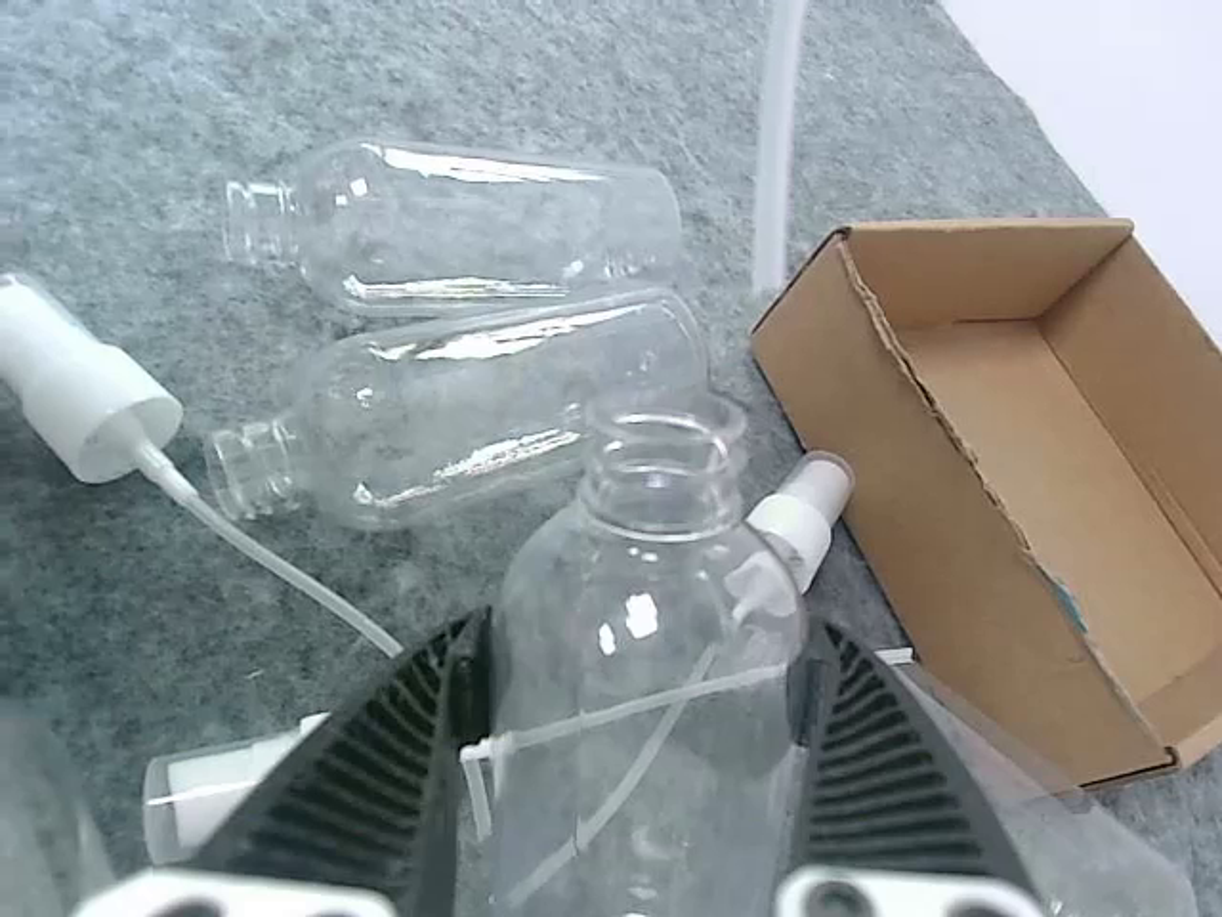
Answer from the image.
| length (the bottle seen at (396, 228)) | 14.6 centimeters |
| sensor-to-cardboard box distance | 33.9 centimeters |
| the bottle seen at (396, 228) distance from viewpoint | 25.1 centimeters |
